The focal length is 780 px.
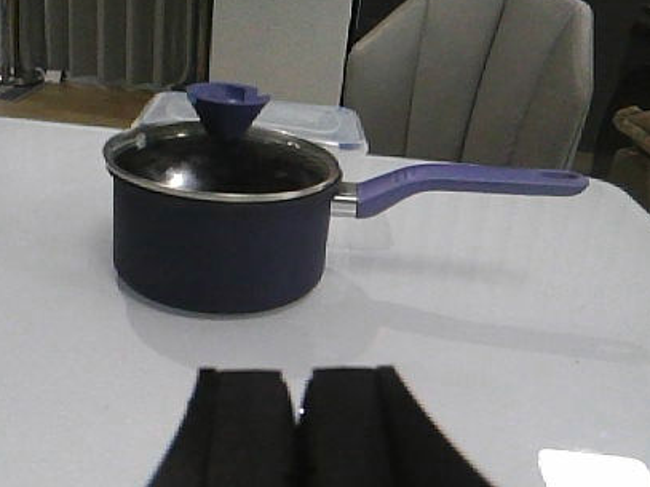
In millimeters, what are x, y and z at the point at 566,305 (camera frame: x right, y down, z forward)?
(188, 48, 631)

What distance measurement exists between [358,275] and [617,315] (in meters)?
0.201

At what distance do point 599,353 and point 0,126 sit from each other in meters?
0.666

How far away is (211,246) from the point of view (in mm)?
518

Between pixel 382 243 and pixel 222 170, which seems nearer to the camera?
pixel 222 170

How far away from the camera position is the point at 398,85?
5.363 feet

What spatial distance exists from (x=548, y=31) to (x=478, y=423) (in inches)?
48.29

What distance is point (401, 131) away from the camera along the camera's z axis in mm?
1677

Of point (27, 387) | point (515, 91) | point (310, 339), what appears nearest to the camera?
point (27, 387)

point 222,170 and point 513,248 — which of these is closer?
point 222,170

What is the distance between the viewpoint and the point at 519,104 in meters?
1.566

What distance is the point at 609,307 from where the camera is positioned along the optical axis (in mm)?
638

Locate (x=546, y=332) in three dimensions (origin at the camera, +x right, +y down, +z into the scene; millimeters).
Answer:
(160, 64, 585)

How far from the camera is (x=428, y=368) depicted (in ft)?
1.708

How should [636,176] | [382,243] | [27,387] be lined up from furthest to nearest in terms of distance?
[636,176]
[382,243]
[27,387]

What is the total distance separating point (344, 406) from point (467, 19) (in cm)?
160.0

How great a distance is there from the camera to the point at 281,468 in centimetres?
9.1

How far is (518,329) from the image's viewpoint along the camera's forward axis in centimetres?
58.5

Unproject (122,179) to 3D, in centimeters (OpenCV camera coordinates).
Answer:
(-13.4, -4.2, 51.3)

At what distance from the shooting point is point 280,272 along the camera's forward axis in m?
0.548

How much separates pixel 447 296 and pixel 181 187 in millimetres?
231

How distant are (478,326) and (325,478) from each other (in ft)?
1.642
